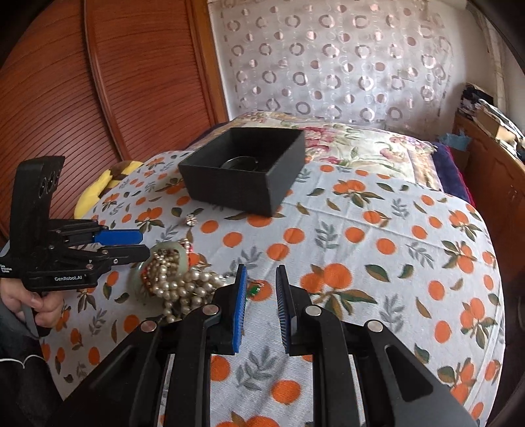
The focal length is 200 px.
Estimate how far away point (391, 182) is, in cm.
23.9
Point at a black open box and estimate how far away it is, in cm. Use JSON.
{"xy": [243, 171], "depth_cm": 19.2}
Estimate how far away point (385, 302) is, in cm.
13.4
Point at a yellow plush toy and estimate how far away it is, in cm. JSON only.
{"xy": [98, 187], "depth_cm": 47.7}
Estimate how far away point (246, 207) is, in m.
0.229
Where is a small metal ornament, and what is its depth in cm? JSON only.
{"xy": [191, 219], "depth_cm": 23.1}
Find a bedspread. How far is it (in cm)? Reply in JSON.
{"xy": [394, 246], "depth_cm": 17.0}
